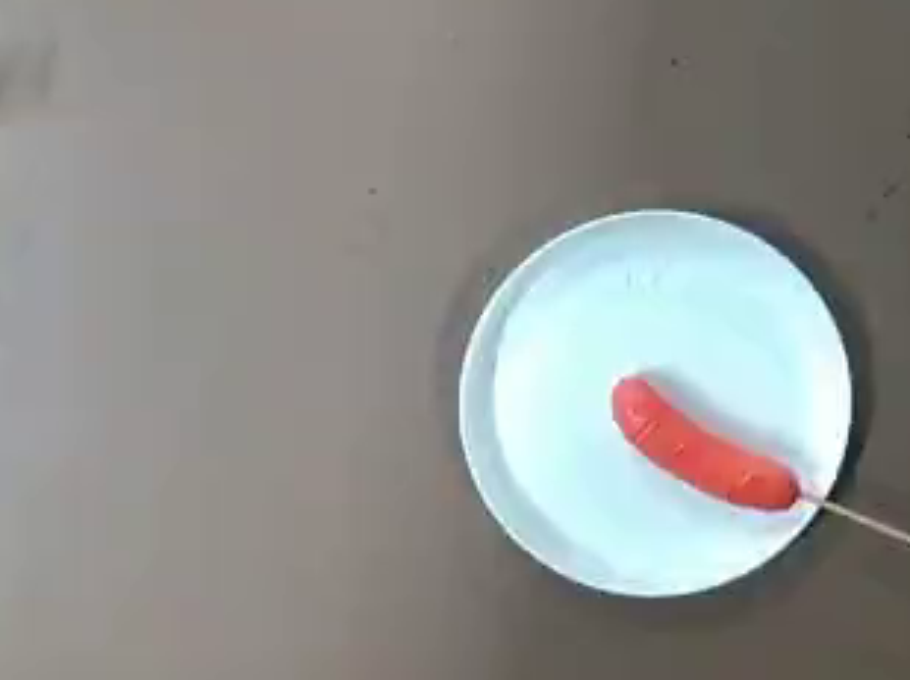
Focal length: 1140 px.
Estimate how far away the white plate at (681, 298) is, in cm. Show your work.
Physical size ≈ 18.4 cm
Opposite edges: (460, 403), (849, 403)
Apparent size = 849 - 460 = 389 px
Distance from the camera = focal length * physical size / apparent size = 1140 * 18.4 / 389 = 53.9 cm
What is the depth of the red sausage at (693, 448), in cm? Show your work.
Physical size ≈ 9.4 cm
Opposite edges: (613, 399), (788, 507)
Apparent size = sqrt((788 - 613)^2 + (507 - 399)^2) = 206 px
Distance from the camera = focal length * physical size / apparent size = 1140 * 9.4 / 206 = 52.0 cm
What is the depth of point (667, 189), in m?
0.544
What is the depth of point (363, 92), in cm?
54.7
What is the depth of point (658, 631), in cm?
56.2
